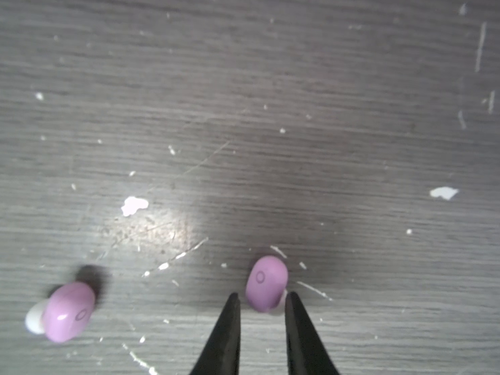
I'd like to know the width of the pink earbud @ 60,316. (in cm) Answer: Roughly 1.8 centimetres
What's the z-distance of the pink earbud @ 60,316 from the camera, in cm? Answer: Roughly 8.8 centimetres
